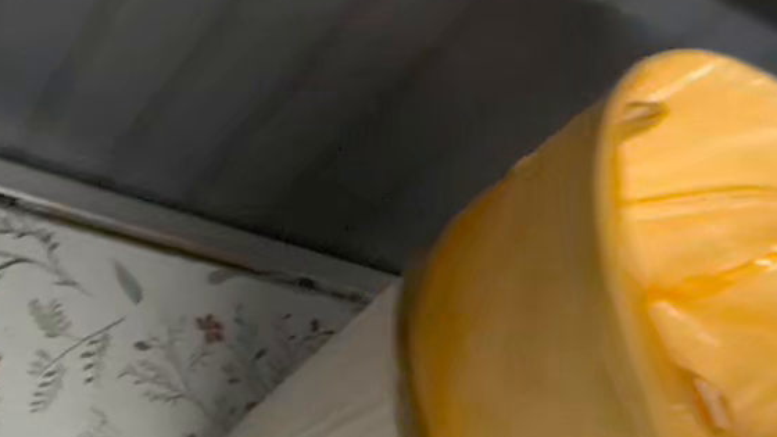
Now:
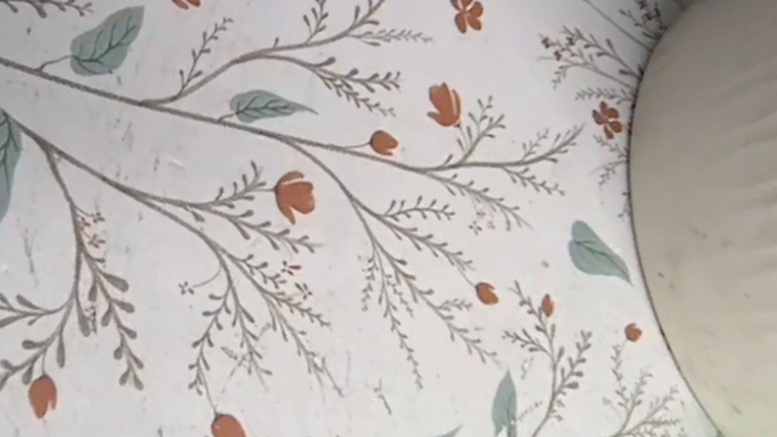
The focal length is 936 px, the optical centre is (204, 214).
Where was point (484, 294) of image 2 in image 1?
out of view
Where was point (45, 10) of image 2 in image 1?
out of view
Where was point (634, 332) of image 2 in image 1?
out of view
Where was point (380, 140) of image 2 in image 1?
out of view
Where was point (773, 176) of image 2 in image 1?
out of view
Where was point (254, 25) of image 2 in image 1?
out of view
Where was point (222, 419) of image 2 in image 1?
out of view
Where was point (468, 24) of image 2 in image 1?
out of view
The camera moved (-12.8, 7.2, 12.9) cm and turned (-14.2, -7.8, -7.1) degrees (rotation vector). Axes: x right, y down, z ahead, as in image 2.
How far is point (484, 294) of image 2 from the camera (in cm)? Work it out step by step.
Same point in image 1: out of view, so can't triangulate
Depth by eye ≈ 32.9 cm
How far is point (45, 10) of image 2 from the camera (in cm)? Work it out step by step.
Same point in image 1: out of view, so can't triangulate
Depth by eye ≈ 28.1 cm
